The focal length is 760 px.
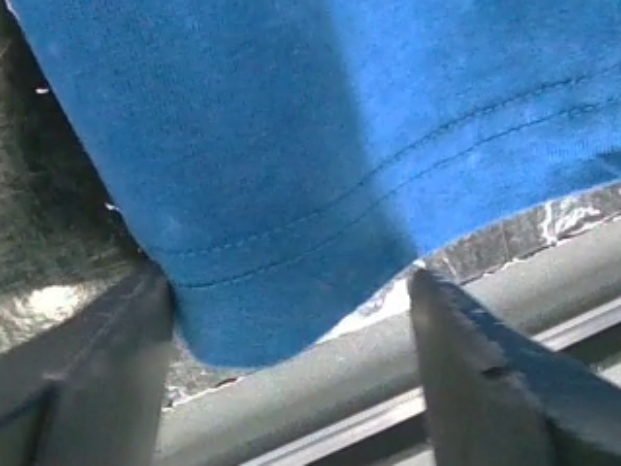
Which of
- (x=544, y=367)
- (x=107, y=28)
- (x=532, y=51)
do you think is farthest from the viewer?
(x=532, y=51)

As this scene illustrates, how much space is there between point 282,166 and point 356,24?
1.06 inches

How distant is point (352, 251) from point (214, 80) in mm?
42

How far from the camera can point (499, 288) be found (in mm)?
184

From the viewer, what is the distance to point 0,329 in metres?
0.151

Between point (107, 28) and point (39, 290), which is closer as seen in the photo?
point (107, 28)

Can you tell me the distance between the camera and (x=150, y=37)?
4.65 inches

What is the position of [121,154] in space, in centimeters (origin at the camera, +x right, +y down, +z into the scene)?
(-3.2, -1.3, 12.7)

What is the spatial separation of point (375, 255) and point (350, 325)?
35mm

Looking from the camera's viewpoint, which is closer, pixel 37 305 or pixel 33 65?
pixel 33 65

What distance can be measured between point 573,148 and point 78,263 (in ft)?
0.331

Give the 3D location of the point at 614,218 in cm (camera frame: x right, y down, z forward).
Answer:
(7.3, -0.4, 18.3)

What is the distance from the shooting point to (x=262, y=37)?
120 mm

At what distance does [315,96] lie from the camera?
12.7 centimetres

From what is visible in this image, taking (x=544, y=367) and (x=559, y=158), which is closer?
(x=544, y=367)

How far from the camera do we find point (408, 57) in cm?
13.4

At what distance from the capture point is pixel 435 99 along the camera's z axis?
0.141 metres

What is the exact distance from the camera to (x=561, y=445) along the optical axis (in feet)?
0.231

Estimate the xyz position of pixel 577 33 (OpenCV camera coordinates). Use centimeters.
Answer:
(5.1, -3.8, 14.2)

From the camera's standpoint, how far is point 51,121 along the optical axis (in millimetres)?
136

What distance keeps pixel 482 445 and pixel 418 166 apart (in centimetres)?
6.0

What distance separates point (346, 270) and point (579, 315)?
86 millimetres

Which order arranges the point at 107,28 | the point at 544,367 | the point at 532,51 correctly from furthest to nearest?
the point at 532,51
the point at 107,28
the point at 544,367
